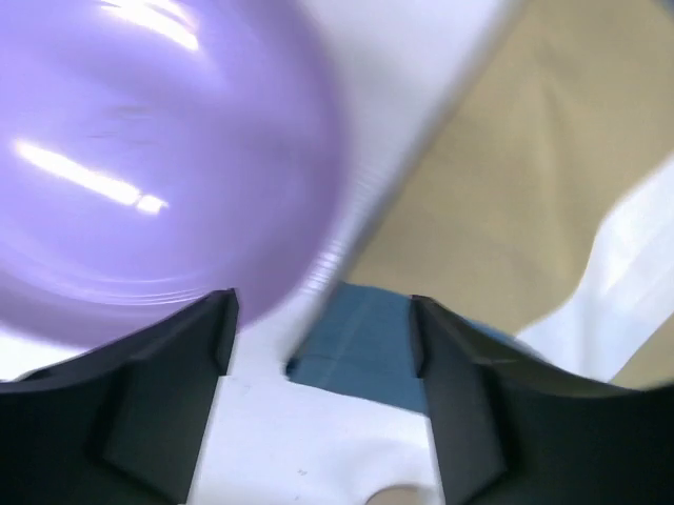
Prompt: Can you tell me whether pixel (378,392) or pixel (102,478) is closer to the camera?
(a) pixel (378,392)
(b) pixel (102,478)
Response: b

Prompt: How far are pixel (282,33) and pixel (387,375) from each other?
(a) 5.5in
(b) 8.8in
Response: b

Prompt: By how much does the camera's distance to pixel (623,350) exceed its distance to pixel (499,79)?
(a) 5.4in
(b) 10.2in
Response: a

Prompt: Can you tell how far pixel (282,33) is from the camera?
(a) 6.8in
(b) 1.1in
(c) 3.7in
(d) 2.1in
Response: a

